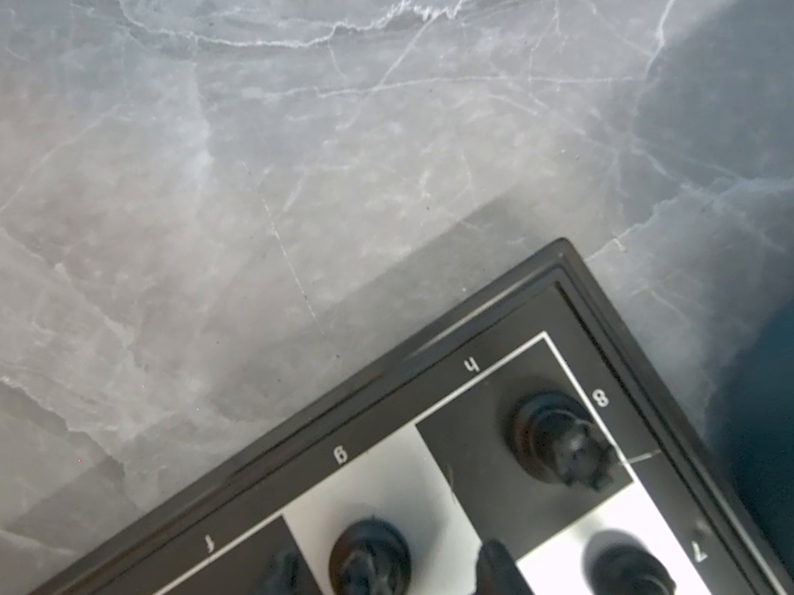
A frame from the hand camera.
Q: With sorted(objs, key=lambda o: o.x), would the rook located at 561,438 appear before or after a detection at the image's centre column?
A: After
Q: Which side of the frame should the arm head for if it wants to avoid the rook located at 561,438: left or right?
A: Left
